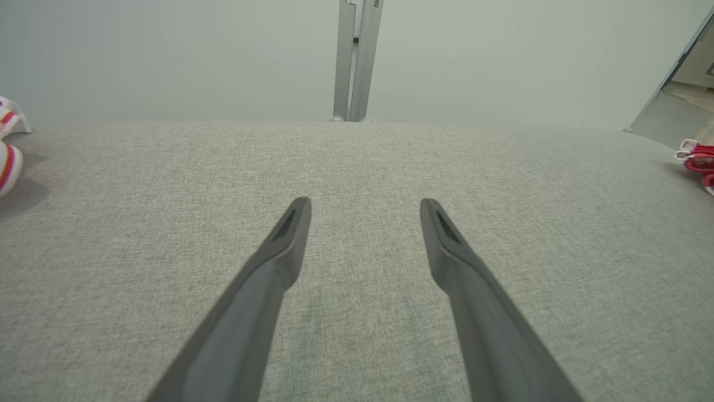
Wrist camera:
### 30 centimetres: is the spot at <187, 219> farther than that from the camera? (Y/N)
N

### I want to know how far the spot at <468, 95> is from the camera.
67.5 centimetres

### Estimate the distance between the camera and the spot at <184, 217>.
16.9 centimetres

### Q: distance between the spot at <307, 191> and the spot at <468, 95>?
61.7 centimetres

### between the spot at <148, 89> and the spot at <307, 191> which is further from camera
the spot at <148, 89>

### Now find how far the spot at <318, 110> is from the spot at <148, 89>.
33.3 centimetres

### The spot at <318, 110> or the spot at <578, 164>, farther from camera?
the spot at <318, 110>

